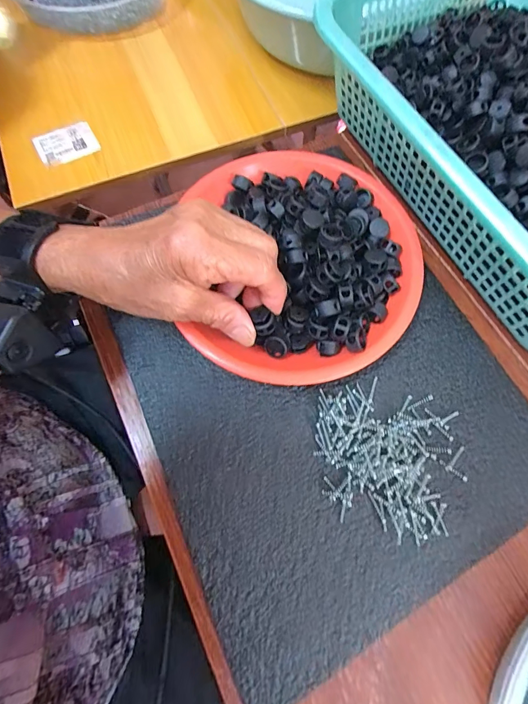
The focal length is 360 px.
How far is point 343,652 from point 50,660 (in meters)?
0.185

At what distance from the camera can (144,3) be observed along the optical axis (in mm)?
404

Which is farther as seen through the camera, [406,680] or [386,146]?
[386,146]

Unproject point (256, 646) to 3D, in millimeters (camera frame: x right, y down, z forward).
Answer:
(0, 159, 233)

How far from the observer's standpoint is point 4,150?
1.485 ft

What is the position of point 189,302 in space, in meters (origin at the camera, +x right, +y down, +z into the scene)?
(-0.039, -0.030, 0.204)

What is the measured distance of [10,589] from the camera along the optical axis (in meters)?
0.262

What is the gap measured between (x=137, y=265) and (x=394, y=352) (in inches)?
7.42

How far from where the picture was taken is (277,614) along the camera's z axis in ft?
0.774

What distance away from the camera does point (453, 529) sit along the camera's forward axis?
24.0 cm

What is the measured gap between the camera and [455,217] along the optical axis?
24.9 centimetres

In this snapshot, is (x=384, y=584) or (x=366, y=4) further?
(x=366, y=4)

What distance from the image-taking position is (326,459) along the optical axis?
252 mm

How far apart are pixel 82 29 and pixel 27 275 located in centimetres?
42.8

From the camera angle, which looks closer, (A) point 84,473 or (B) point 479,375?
(B) point 479,375

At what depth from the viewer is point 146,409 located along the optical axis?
26.7 centimetres

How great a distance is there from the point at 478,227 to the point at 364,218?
0.268 ft

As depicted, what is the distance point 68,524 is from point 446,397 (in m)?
0.295

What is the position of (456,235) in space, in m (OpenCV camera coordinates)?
(0.156, -0.095, 0.262)

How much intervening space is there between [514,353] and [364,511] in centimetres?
17.1

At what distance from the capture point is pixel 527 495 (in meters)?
0.242
